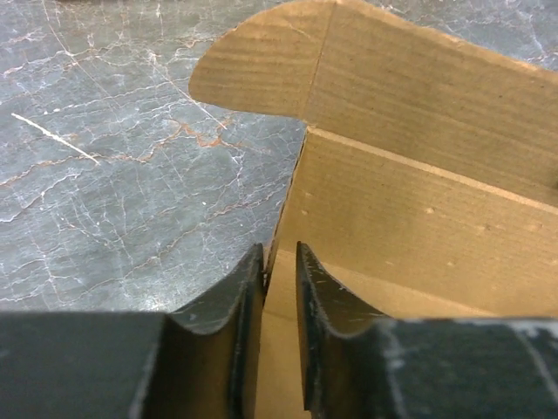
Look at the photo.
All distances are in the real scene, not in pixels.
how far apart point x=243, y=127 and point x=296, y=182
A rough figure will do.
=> 12 cm
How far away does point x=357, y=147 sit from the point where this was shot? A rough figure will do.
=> 12 cm
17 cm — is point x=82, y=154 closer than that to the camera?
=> nope
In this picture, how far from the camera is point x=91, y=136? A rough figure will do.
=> 23 cm
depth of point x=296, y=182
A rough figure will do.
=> 14 cm
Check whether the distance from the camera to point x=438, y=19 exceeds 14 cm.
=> yep
